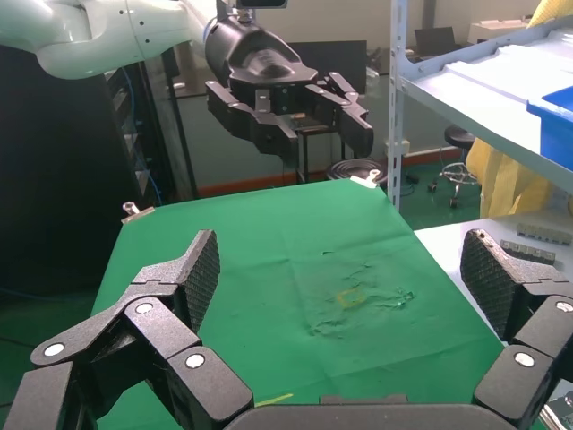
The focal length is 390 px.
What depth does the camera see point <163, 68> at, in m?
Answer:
~2.098 m
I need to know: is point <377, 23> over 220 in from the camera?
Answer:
no
